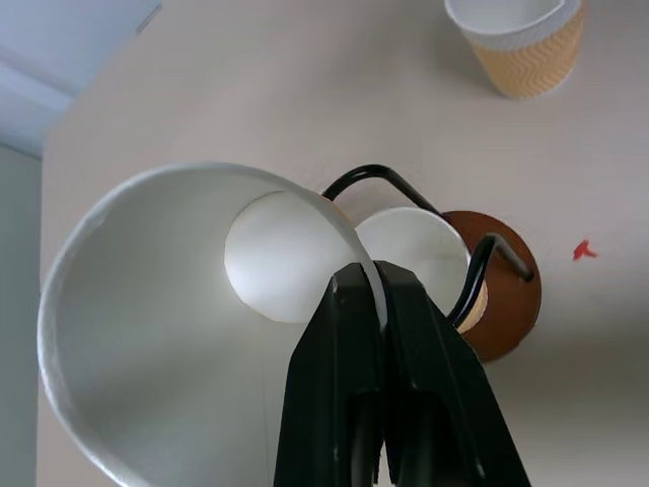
1. quick q: the surface at (x=479, y=268) under 93 millimetres from the cam? Reply YES or NO.
NO.
2. From where this photo was taken, how far away is the surface at (x=510, y=108), in millimetres? Just the number.
276
3. Find the distance between the surface at (x=479, y=268) and the surface at (x=620, y=237). Measure in millimetres. Just the number.
136
4. I'd like the distance from the camera to the surface at (x=471, y=116). Measure in millimetres. Just the number.
289
